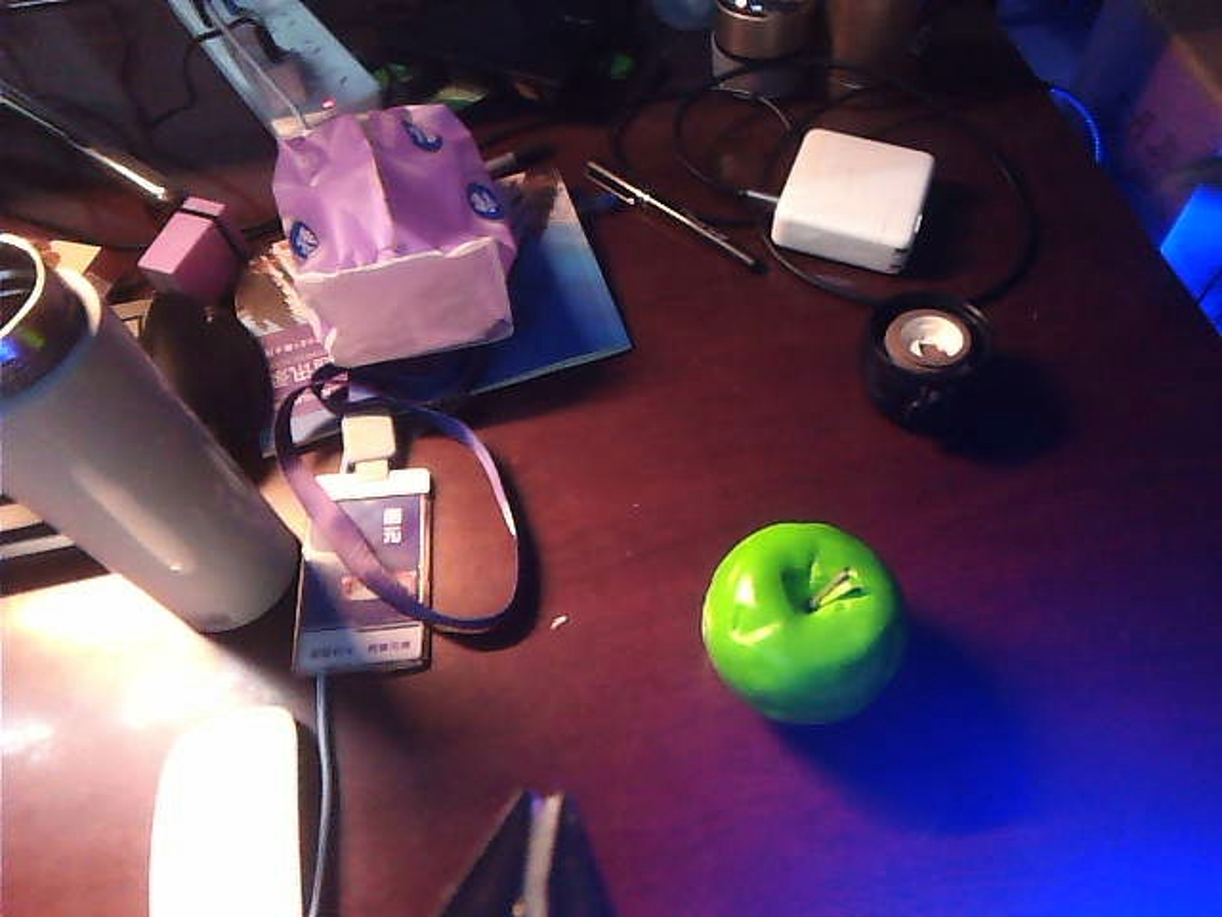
Query: If columns are counted from the image's right edge, is the apple's column number minus the purple lanyard's negative or positive?
Result: negative
Query: Which direction would be a mistaken instruction for sliding from the apple over to the purple lanyard in this image, right or left?
Result: right
Query: Is a leftward sweep from the image centre the one that risks meeting the pink bag near (x=388, y=199)?
Result: yes
